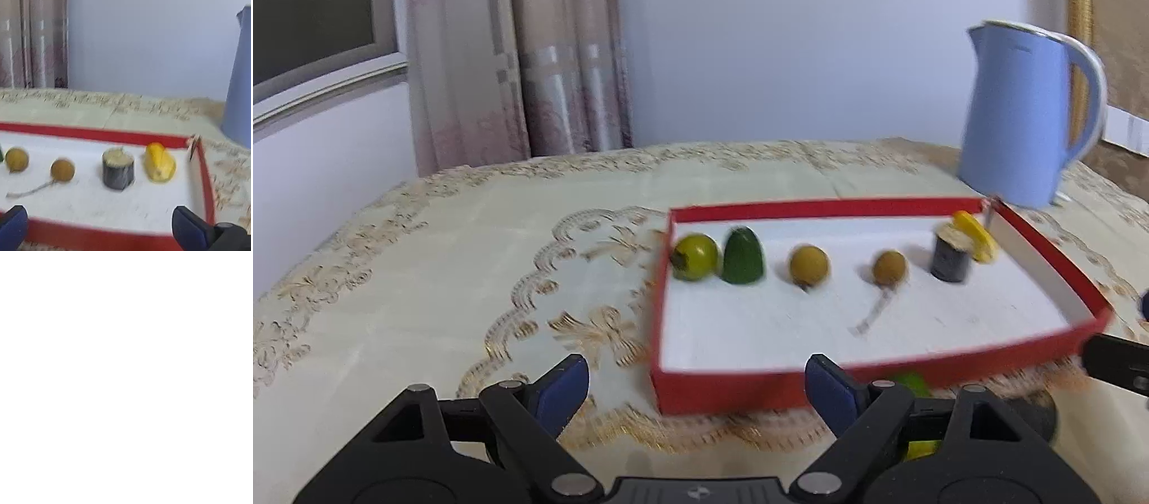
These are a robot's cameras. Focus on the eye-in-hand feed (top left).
Teleop here, how wide is the dark cylinder near (119, 170) so I can set the jaws?
A: 63 millimetres
B: 34 millimetres
C: 19 millimetres
B
Looking at this picture, how long is the dark cylinder near (119, 170)?
A: 97 millimetres
B: 387 millimetres
C: 49 millimetres
D: 194 millimetres
C
Distance, the red tray near (108, 242) to the dark cylinder near (119, 170)?
A: 249 millimetres
B: 106 millimetres
C: 382 millimetres
D: 162 millimetres
B
